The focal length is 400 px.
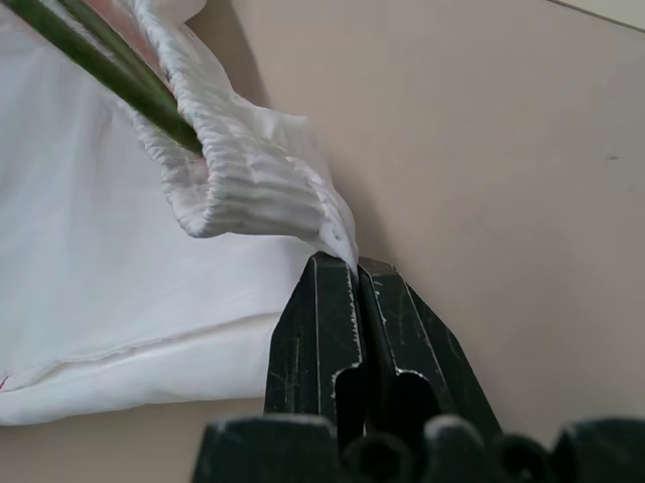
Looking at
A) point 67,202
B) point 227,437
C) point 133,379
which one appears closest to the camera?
point 227,437

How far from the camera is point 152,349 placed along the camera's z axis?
143 mm

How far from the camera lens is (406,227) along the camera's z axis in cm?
17.2

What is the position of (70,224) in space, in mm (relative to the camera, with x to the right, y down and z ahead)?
(-121, -8, 193)

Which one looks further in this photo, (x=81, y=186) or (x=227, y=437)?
(x=81, y=186)

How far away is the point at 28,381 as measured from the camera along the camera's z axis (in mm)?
161

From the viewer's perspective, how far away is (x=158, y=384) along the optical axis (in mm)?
136

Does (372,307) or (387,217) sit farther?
(387,217)

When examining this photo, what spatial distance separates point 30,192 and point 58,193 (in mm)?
19

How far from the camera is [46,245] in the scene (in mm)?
192

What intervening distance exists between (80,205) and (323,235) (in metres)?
0.162

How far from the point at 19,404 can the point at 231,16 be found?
0.778 feet

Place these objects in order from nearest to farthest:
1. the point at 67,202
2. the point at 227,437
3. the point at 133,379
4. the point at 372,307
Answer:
the point at 227,437 → the point at 372,307 → the point at 133,379 → the point at 67,202

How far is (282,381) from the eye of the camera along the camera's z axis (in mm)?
57

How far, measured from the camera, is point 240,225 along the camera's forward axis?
0.079 meters

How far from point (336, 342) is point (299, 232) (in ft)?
0.102

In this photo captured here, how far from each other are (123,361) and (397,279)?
0.388ft

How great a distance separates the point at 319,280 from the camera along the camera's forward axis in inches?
2.83

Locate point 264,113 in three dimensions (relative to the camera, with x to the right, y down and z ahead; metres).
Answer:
(-0.014, -0.035, 0.108)

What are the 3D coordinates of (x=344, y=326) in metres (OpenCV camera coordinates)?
(0.004, 0.014, 0.064)

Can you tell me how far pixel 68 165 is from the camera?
201mm

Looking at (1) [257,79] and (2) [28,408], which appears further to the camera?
(1) [257,79]

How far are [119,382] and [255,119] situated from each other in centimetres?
10.8
